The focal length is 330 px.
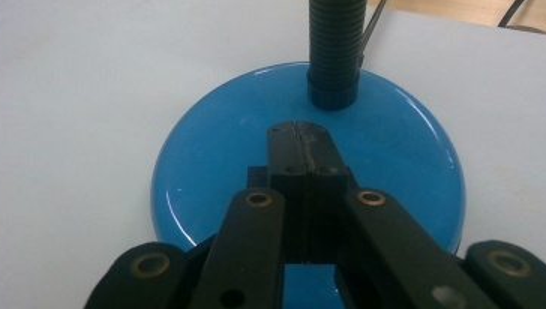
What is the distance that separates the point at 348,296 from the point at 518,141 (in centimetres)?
14.8

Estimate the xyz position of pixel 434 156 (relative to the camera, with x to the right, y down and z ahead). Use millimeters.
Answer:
(68, 1, 138)

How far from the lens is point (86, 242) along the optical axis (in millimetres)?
153

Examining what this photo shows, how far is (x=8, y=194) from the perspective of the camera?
174mm

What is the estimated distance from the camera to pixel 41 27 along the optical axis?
0.911 feet

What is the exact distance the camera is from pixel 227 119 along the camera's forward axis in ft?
0.52

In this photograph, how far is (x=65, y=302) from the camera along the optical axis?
0.452 feet

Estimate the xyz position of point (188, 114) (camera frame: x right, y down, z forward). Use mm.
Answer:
(-43, -20, 164)

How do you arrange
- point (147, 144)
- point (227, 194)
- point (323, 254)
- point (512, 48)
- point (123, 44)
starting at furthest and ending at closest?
1. point (123, 44)
2. point (512, 48)
3. point (147, 144)
4. point (227, 194)
5. point (323, 254)

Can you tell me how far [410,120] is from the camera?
14.9 centimetres

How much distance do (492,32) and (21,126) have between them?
31.6 cm

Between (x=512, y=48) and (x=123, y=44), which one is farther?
(x=123, y=44)

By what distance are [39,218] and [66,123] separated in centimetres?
6.6

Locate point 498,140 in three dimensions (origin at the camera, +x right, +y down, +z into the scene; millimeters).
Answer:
(117, -7, 168)

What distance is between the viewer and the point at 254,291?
49 mm

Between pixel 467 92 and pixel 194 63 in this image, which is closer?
pixel 467 92

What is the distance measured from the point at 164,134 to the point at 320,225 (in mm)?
136

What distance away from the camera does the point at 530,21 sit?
260 millimetres

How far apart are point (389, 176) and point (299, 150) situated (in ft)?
0.19

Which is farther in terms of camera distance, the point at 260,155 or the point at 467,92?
the point at 467,92

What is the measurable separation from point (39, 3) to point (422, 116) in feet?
1.15

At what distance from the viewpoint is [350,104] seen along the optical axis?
156 millimetres

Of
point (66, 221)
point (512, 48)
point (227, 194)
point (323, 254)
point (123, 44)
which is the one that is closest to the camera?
point (323, 254)
